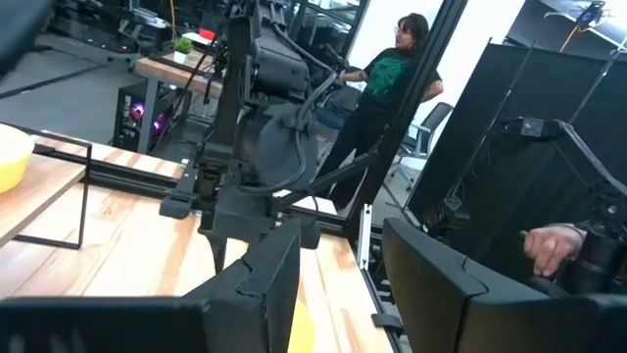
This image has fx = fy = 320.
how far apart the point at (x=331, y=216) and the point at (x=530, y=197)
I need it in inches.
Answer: Straight line: 75.4 in.
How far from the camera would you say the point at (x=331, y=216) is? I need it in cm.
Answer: Depth: 83.7 cm.
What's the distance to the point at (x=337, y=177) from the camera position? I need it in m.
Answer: 0.724 m or so.
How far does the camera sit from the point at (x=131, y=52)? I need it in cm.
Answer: Depth: 438.2 cm.
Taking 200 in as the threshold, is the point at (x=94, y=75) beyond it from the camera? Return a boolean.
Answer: false
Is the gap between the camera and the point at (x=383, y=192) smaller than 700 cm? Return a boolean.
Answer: true
